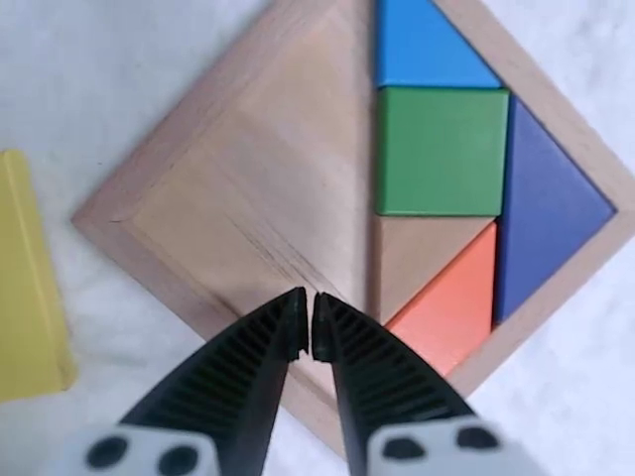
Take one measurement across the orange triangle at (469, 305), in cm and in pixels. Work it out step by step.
Actual span: about 2.3 cm
Edge pixels: (439, 274), (491, 328)
Span in the image = sqrt((491 - 439)^2 + (328 - 274)^2) = 75 px
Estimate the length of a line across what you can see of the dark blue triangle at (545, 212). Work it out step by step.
Actual span: about 3.3 cm
Edge pixels: (502, 209), (611, 218)
Span in the image = sqrt((611 - 502)^2 + (218 - 209)^2) = 109 px
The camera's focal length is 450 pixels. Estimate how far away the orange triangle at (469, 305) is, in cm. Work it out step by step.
Depth = focal length * actual span / span in the image = 450 * 2.3 / 75 = 13.8 cm
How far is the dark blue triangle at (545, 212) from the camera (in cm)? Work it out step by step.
Depth = focal length * actual span / span in the image = 450 * 3.3 / 109 = 13.6 cm
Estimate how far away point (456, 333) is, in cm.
13.3
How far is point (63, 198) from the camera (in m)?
0.128
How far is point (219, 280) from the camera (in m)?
0.132
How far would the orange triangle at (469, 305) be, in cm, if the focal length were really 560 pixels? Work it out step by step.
Depth = focal length * actual span / span in the image = 560 * 2.3 / 75 = 17.2 cm
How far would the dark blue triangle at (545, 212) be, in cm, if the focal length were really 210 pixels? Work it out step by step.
Depth = focal length * actual span / span in the image = 210 * 3.3 / 109 = 6.4 cm
